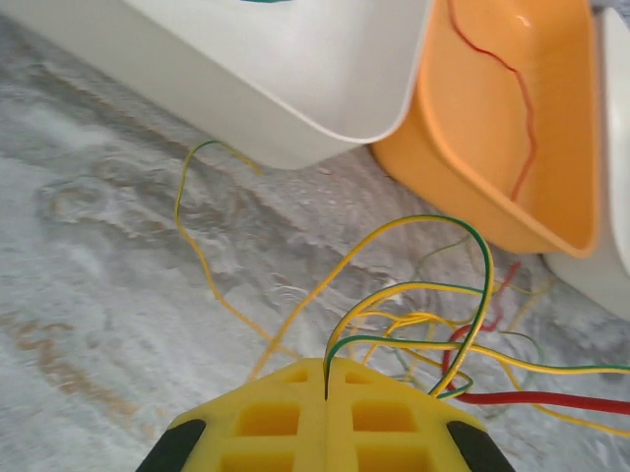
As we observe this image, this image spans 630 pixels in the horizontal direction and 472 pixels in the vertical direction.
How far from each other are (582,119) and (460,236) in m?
0.199

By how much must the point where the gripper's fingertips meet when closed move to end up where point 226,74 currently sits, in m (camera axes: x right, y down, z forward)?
(-0.039, -0.101, 0.064)

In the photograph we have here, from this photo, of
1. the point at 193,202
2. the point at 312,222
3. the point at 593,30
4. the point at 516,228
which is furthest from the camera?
the point at 593,30

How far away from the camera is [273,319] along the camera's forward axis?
0.762ft

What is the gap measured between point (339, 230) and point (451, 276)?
0.407 ft

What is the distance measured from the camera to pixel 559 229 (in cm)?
36.8

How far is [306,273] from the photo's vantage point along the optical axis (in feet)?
0.824

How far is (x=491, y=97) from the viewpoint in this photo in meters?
0.413

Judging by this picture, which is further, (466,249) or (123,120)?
(466,249)

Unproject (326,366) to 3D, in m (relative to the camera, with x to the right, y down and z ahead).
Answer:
(0.001, 0.029, 0.085)

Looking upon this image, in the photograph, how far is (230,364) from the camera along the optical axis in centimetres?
21.3

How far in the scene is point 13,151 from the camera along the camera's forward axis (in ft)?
0.569

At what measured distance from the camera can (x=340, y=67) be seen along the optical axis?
28.8 cm

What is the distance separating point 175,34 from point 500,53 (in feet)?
1.376

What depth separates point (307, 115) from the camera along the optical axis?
26.7 centimetres

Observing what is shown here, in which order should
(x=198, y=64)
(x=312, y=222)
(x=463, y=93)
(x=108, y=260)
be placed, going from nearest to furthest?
(x=198, y=64) < (x=108, y=260) < (x=312, y=222) < (x=463, y=93)

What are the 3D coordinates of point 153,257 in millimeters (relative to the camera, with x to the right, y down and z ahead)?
(-87, 11, 200)

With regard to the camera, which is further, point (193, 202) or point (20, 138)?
point (193, 202)

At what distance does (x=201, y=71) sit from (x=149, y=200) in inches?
3.04

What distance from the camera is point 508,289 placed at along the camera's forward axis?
380 mm

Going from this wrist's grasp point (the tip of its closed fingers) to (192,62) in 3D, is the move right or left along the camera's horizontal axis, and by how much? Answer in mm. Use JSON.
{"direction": "left", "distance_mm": 53}

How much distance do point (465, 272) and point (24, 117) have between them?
328 mm

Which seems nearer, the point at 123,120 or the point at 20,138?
the point at 20,138

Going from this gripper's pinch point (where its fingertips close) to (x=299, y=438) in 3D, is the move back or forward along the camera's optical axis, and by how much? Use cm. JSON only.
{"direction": "back", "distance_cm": 3.3}

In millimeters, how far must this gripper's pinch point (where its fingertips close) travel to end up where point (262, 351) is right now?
140

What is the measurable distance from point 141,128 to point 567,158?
15.72 inches

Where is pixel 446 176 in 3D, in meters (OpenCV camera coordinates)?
(0.086, -0.041, 0.261)
